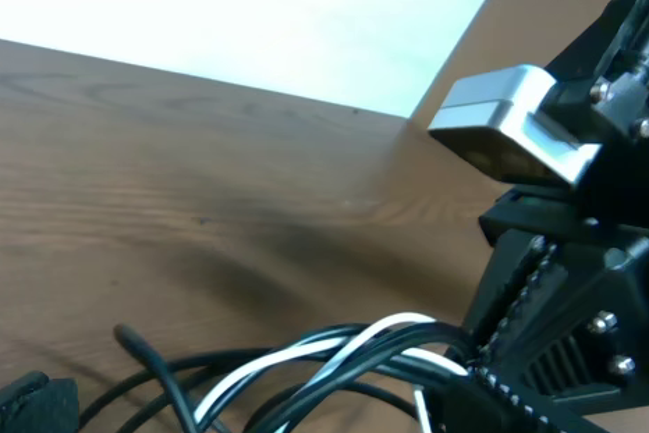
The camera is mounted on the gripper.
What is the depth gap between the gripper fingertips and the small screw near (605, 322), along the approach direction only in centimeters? 4.9
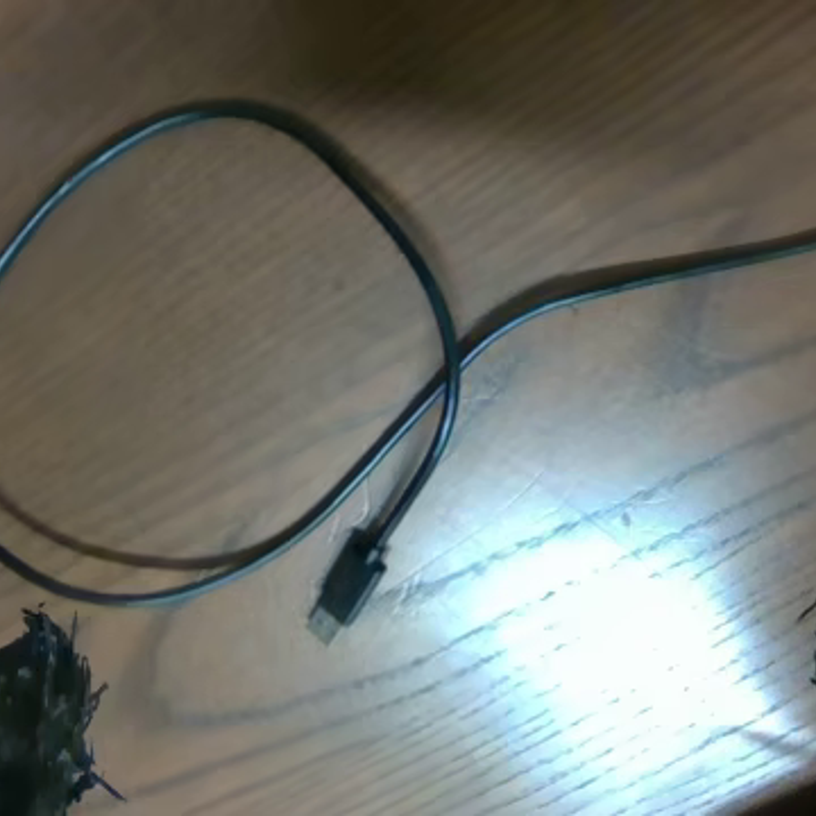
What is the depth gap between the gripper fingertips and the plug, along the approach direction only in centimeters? 13.9
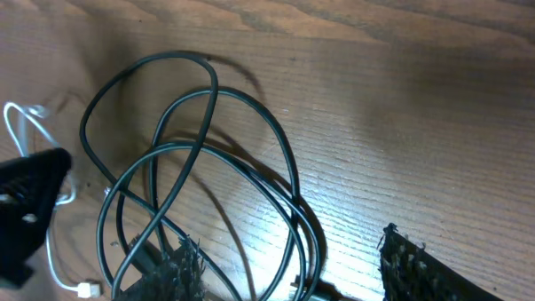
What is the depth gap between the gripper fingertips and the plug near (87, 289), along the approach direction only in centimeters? 13.6
